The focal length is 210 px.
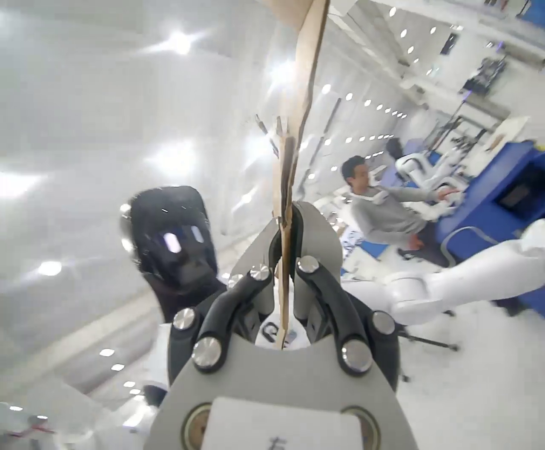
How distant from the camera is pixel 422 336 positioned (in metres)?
2.00

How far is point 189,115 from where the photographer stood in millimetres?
3259

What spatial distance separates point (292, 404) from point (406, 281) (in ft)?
1.88

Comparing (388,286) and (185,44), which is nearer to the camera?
(388,286)

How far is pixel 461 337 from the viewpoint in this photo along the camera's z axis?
5.187 feet

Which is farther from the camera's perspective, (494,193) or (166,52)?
(166,52)

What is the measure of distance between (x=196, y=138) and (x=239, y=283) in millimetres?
3983

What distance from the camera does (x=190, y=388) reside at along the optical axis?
0.165 feet

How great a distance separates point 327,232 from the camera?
0.10 metres

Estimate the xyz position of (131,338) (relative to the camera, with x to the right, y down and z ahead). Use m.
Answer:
(-3.000, 2.468, 3.697)

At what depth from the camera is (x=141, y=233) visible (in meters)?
0.35

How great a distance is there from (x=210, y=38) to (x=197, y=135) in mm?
1435

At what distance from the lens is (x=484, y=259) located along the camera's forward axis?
0.42 metres

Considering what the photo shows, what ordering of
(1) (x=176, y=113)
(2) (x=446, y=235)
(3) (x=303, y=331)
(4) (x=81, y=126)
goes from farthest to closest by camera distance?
(1) (x=176, y=113) → (4) (x=81, y=126) → (2) (x=446, y=235) → (3) (x=303, y=331)

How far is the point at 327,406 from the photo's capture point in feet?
0.15

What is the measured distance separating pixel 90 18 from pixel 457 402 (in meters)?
4.93

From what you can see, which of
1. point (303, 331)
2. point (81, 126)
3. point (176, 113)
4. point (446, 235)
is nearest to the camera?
point (303, 331)

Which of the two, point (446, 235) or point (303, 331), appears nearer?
point (303, 331)

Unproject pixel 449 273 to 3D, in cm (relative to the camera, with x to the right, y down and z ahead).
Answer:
(39.0, 14.1, 47.1)

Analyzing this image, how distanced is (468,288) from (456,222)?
0.89 meters

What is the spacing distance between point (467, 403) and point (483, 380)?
175mm

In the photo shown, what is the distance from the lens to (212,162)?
3.91 meters

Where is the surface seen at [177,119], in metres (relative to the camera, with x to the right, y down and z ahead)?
(-1.697, -1.514, 3.182)
